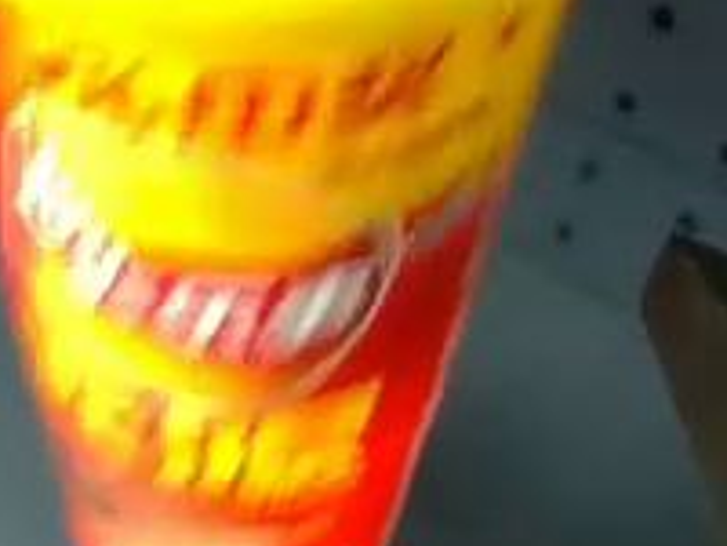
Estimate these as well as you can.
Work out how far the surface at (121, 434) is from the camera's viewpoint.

I'd say 15.0 cm.

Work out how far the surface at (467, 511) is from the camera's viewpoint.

I'd say 29.2 cm.

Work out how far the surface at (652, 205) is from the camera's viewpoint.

I'd say 30.5 cm.

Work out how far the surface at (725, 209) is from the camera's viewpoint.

I'd say 29.4 cm.

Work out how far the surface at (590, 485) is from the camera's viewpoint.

I'd say 30.0 cm.

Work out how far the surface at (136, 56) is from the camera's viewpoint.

I'd say 9.7 cm.

